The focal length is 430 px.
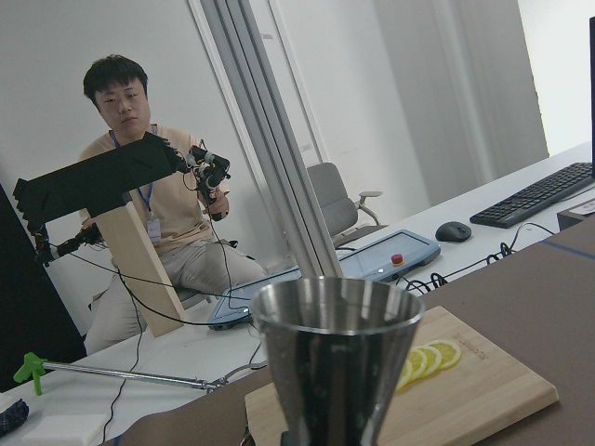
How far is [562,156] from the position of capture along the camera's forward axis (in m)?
1.522

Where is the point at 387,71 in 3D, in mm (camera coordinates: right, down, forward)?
(557, -965, 2700)

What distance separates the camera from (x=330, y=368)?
8.36 inches

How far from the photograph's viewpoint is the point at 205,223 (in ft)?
5.990

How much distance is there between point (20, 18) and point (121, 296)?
5.415 ft

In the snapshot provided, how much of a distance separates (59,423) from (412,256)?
0.918m

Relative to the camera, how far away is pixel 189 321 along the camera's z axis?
1320mm

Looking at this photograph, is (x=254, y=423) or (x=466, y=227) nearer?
(x=254, y=423)

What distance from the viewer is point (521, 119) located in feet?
7.565

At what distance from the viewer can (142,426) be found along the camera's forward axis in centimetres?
67.2

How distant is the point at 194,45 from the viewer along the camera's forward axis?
2.402 meters

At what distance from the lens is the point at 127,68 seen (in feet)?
5.414

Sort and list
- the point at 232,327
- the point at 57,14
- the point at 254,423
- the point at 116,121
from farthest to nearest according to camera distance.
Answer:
the point at 57,14 > the point at 116,121 > the point at 232,327 > the point at 254,423

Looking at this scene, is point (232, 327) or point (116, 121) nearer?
point (232, 327)

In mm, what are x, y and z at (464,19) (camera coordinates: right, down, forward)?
(908, -1128, 2355)

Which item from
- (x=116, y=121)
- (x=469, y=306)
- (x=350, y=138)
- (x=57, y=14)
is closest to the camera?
(x=469, y=306)

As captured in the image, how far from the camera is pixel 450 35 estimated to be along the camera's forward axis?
238.4 centimetres

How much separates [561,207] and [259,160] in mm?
906

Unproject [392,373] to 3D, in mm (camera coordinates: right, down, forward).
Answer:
(48, 76, 221)

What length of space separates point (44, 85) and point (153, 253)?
60.47 inches

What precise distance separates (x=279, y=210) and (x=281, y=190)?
30 millimetres

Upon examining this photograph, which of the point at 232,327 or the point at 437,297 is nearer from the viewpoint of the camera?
the point at 437,297

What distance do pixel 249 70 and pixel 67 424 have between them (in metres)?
0.867
